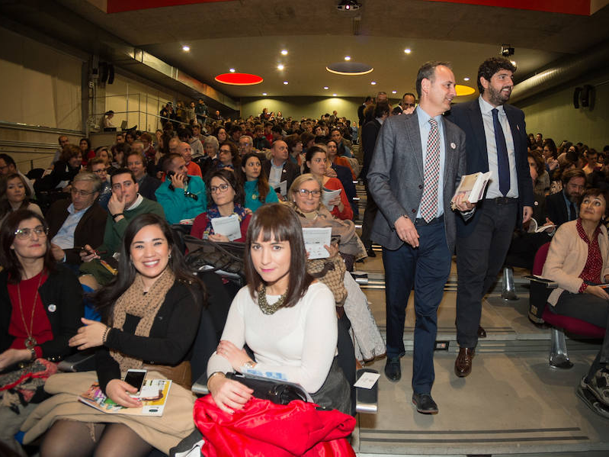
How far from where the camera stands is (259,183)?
419 cm

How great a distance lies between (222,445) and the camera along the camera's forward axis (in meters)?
1.20

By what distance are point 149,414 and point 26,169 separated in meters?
9.76

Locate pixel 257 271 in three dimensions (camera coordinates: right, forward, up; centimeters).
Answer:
(-19, 160, -17)

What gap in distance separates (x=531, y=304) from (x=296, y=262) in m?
2.31

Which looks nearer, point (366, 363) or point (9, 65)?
point (366, 363)

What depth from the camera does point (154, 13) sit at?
28.1 feet

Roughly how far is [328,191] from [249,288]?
2179mm

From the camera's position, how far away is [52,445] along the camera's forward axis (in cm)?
146

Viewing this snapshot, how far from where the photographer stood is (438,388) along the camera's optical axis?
106 inches

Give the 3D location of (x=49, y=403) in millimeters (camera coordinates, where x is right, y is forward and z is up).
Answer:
(-994, 1570, -682)

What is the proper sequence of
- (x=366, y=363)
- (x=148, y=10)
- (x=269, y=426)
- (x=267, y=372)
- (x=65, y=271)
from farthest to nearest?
(x=148, y=10) > (x=366, y=363) > (x=65, y=271) > (x=267, y=372) > (x=269, y=426)

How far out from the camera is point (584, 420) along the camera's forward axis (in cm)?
241

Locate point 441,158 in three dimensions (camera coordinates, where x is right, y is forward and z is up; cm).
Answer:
(77, 223, 39)

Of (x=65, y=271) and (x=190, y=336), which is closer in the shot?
(x=190, y=336)

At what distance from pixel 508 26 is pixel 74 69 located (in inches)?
426

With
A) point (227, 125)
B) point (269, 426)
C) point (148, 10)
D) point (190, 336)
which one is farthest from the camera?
point (227, 125)

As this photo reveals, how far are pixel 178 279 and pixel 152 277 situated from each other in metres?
0.12

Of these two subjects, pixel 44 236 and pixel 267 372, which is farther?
pixel 44 236

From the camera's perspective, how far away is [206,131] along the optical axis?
39.0 feet

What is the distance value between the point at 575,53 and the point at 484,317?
10809 millimetres

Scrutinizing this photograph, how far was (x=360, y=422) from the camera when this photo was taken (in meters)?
2.35

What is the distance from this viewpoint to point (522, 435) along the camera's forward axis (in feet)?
7.45
